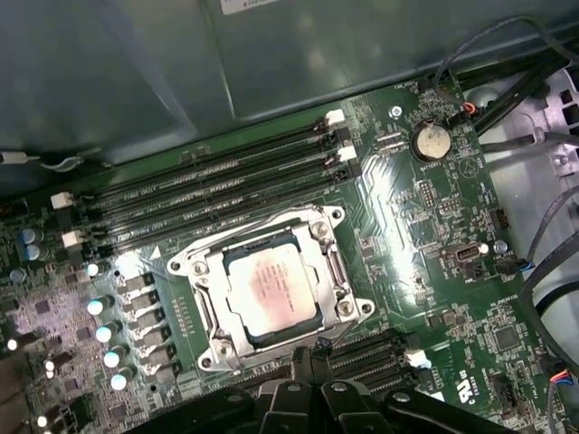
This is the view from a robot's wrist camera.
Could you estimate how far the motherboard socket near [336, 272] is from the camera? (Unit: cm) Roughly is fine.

20 cm

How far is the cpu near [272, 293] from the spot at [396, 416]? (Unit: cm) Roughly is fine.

11 cm

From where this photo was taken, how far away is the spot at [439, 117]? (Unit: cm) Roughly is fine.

21 cm

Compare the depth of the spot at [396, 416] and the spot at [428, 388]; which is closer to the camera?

The spot at [396, 416]

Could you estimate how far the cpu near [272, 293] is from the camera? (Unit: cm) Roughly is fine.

19 cm

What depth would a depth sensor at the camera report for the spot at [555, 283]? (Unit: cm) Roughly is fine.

22 cm

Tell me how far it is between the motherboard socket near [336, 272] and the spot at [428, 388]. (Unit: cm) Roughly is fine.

8 cm

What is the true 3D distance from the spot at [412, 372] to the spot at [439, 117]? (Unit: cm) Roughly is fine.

15 cm

